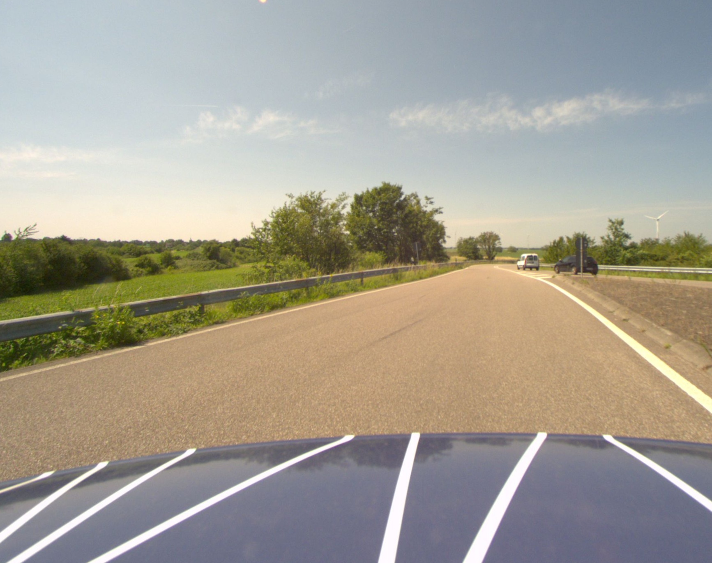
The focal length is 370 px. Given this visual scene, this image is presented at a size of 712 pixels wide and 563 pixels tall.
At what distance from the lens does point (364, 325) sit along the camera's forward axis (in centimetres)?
827

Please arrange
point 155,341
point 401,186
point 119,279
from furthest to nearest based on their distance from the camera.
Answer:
point 119,279, point 401,186, point 155,341

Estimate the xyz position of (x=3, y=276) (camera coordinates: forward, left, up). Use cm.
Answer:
(5287, 4139, 102)

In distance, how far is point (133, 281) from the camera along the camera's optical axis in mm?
67579

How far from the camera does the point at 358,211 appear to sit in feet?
108

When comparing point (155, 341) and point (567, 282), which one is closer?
point (155, 341)

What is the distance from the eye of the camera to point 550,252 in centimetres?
4931

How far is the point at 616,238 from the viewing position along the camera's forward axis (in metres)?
33.4

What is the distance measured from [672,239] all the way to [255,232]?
82429 millimetres

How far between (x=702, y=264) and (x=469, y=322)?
2502cm

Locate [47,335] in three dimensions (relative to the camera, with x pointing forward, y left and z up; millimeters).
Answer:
(6867, 4720, -787)

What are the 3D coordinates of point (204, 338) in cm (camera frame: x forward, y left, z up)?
(797, 282, -107)

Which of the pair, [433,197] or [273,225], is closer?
[273,225]

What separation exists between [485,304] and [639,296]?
431cm

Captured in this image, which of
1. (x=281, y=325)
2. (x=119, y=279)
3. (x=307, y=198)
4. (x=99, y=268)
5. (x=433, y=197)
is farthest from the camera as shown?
(x=119, y=279)

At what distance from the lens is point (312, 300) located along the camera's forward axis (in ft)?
40.5

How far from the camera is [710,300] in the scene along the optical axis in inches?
313

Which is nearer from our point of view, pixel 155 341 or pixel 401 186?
pixel 155 341

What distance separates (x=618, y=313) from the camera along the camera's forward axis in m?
7.49

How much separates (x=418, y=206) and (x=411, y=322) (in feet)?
105

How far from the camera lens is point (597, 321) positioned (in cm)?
742

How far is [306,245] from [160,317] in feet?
48.8

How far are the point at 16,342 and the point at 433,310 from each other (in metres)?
7.58
